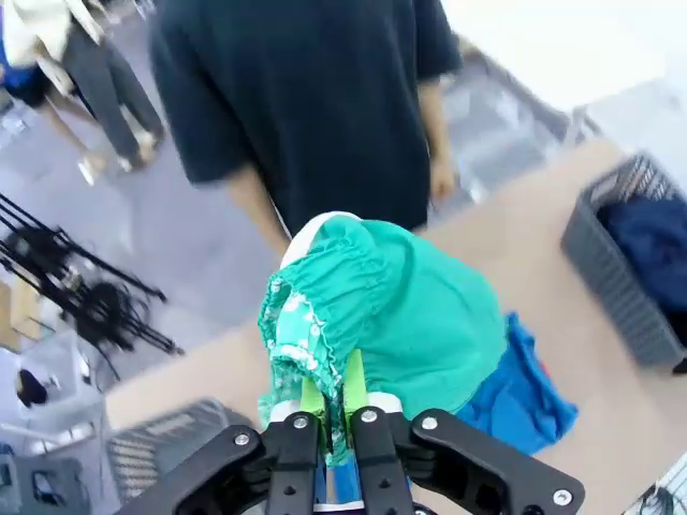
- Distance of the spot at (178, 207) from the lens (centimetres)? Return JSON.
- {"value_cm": 196.7}
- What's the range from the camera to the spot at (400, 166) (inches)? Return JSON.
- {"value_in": 26.4}
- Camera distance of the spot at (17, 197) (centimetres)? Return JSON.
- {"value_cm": 243.2}
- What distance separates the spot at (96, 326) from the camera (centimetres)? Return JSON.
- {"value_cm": 139.8}
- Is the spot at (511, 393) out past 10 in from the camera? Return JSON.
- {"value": true}
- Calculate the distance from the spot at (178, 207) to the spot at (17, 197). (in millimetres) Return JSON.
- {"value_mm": 1948}
